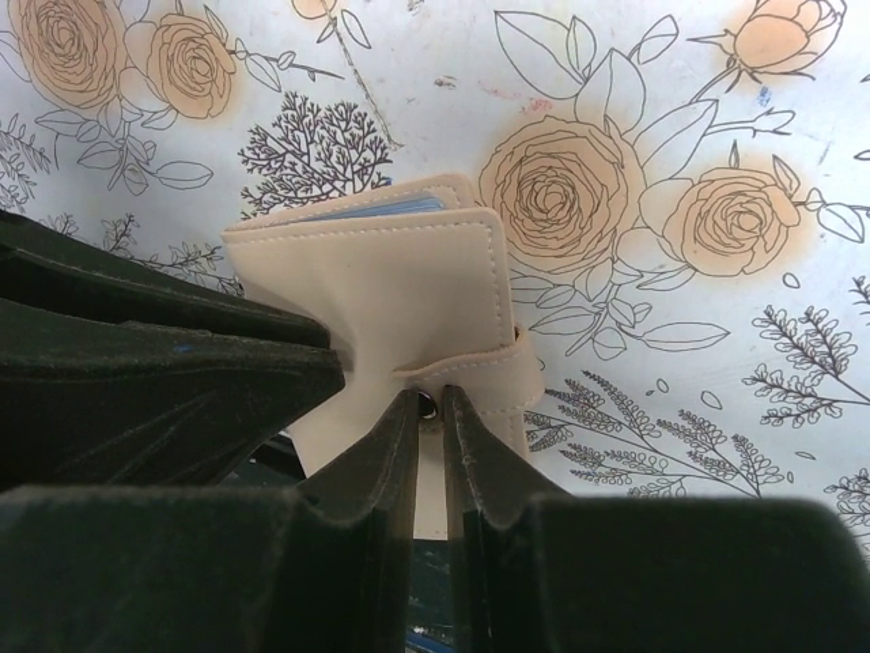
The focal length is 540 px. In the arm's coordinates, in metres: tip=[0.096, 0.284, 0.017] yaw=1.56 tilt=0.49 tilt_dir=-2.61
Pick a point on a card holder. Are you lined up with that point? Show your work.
Card holder: at (397, 265)
Where the gripper would land: (434, 394)
Gap right in the image ≈ -0.010 m
Gap up in the image ≈ 0.037 m
Image right, in the arm's axes = (cos(yaw), sin(yaw)) = (cos(1.56), sin(1.56)) = (0.011, 1.000)
Image up, in the arm's axes = (-sin(yaw), cos(yaw)) = (-1.000, 0.011)
Move = gap right × image right + gap up × image up = -0.010 × (0.011, 1.000) + 0.037 × (-1.000, 0.011) = (-0.037, -0.010) m
Goal = tip + move = (0.096, 0.284) + (-0.037, -0.010) = (0.059, 0.274) m
Distance to move = √((-0.037)² + (-0.010)²) = 0.038 m
Lined up (within 0.02 m)? 0.038 ≥ 0.02, so no
